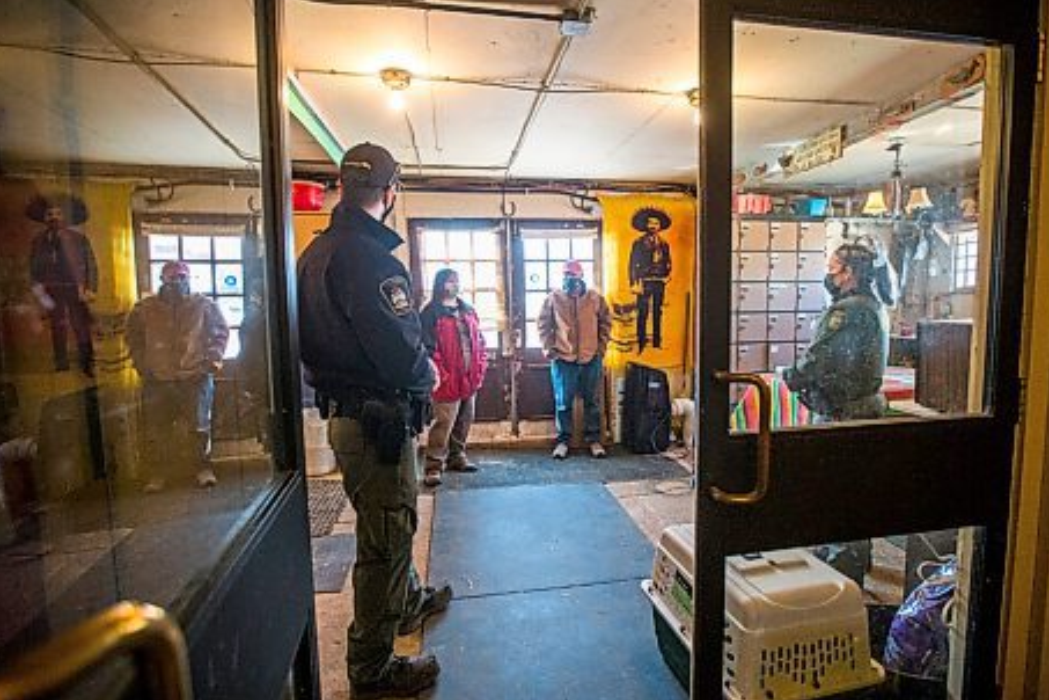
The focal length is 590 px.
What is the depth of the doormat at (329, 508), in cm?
359.2
